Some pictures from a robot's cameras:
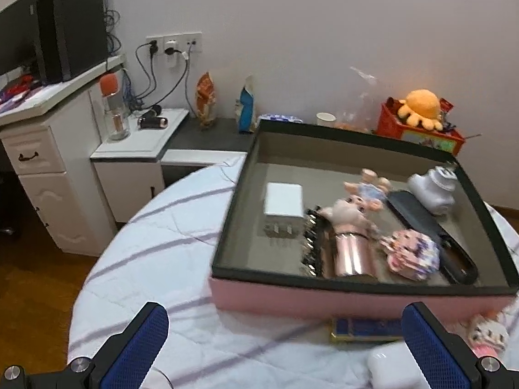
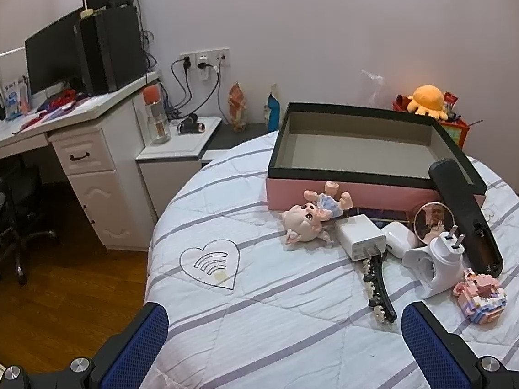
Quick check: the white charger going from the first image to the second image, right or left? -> right
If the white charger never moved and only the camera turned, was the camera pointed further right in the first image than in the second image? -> yes
